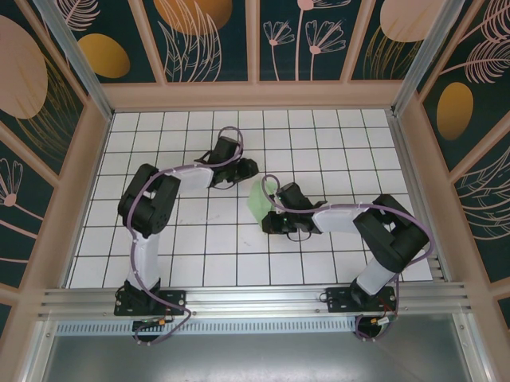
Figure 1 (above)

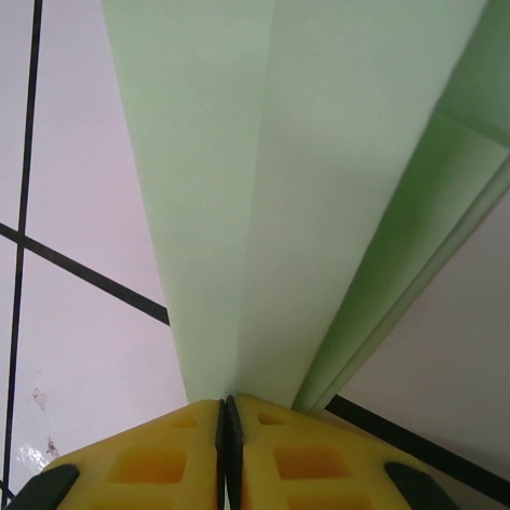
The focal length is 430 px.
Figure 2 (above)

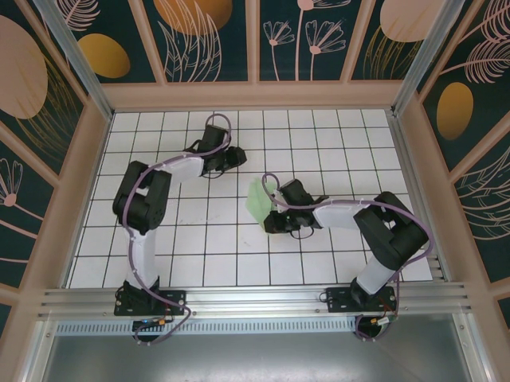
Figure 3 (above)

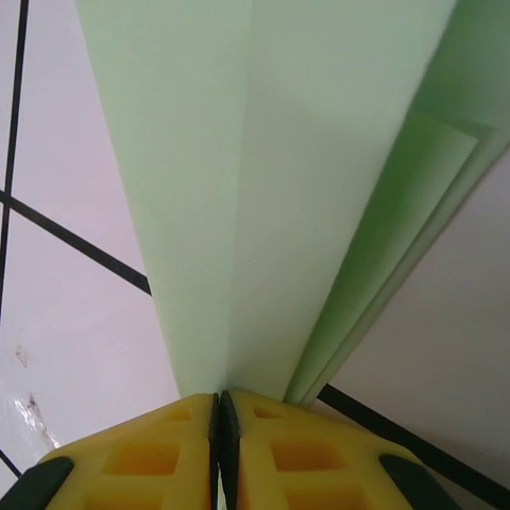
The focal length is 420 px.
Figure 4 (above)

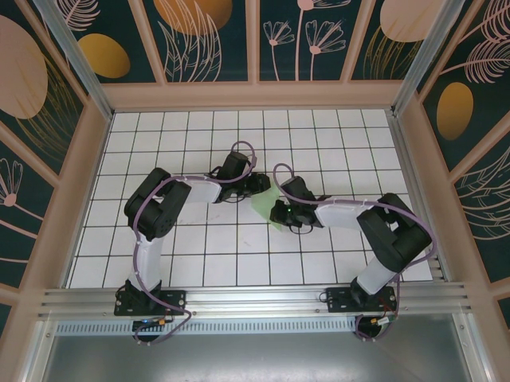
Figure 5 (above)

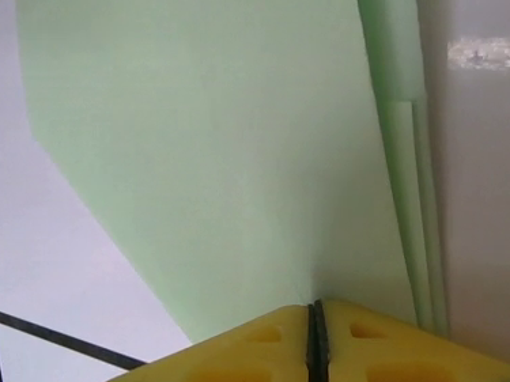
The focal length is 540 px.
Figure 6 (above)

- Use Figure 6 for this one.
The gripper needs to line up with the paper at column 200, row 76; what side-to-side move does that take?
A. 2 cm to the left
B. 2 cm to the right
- A
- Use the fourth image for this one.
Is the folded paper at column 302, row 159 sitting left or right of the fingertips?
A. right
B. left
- A
